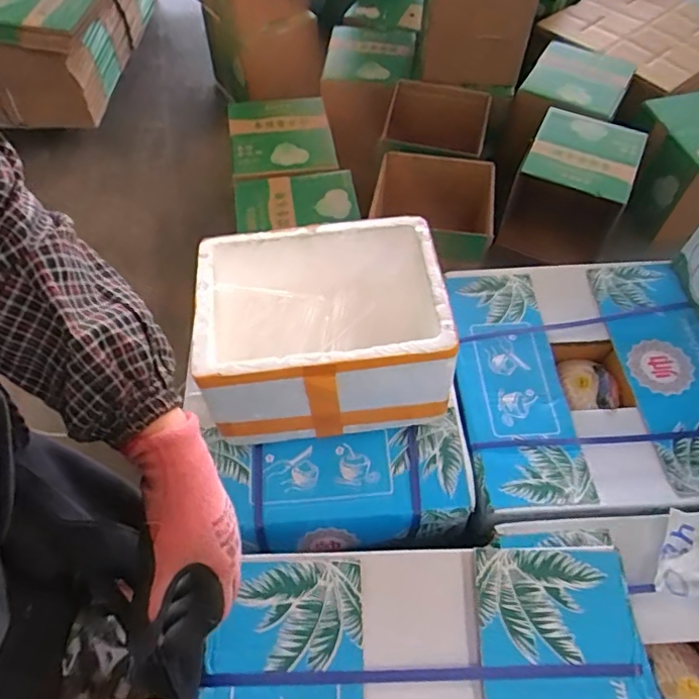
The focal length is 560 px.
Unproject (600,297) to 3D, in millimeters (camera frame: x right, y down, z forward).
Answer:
(463, -96, 1041)

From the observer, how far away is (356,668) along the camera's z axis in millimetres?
558

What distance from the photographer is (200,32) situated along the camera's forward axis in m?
2.09

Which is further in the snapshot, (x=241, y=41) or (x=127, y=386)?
(x=241, y=41)

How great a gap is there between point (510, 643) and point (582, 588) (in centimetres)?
9.8

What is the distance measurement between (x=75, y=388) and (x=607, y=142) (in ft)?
4.95

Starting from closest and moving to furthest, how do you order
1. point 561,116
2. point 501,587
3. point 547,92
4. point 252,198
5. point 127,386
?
point 127,386 → point 501,587 → point 252,198 → point 561,116 → point 547,92

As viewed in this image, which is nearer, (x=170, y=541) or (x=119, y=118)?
(x=170, y=541)

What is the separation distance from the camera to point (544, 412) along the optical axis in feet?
2.97

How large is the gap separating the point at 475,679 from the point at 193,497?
0.37 metres

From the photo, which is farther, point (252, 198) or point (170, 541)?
point (252, 198)

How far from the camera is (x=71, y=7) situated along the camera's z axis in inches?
62.90

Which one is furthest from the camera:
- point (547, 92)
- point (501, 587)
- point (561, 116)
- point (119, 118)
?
point (119, 118)

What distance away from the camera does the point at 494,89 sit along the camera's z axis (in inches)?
64.83

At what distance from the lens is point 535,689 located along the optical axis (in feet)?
1.80

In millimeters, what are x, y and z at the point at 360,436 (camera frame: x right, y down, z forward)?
(17, 137, 884)

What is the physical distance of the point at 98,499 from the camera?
1.537ft

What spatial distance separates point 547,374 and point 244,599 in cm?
60.7

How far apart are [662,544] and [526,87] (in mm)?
1463

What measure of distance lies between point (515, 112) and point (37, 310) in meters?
1.59

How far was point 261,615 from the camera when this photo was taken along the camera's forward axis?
584 mm

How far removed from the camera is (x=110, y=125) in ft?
6.46

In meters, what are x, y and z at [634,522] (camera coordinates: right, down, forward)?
(0.403, 0.244, 0.796)
